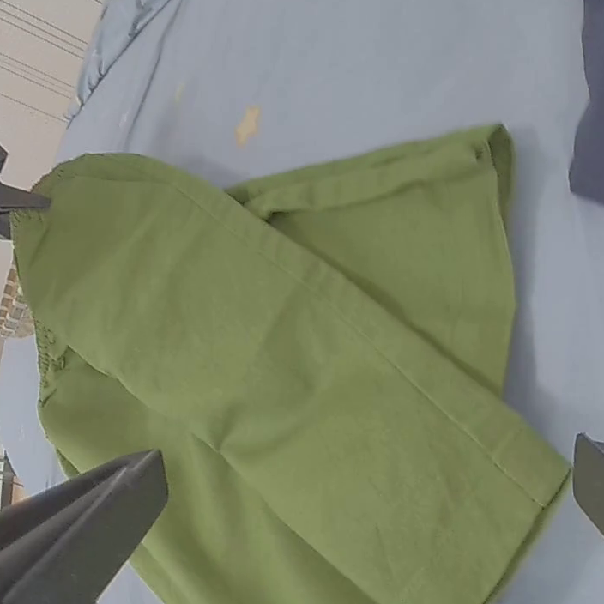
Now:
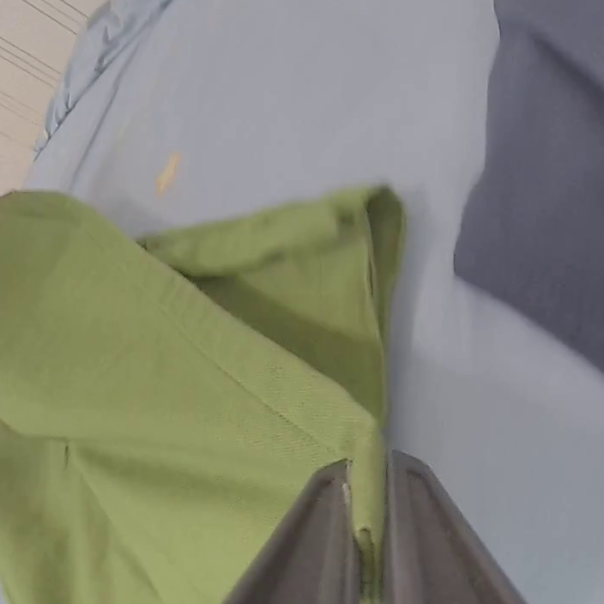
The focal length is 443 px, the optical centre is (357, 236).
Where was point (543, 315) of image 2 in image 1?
out of view
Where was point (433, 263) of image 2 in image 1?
[547, 185]
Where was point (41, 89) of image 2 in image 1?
[64, 60]
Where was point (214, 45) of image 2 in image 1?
[277, 6]
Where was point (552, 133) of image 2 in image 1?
out of view
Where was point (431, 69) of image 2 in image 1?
[523, 27]
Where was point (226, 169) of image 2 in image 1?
[319, 118]
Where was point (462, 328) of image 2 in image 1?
[576, 233]
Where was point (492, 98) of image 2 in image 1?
[587, 53]
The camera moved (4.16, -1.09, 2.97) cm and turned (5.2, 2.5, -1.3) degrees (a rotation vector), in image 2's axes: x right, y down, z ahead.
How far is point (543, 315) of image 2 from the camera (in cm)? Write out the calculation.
In image 1: out of view, so can't triangulate
Estimated depth ≈ 9.9 cm
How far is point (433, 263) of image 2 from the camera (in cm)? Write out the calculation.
In image 1: (547, 185)
Lens distortion: too large to triangulate
Estimated depth ≈ 13.3 cm
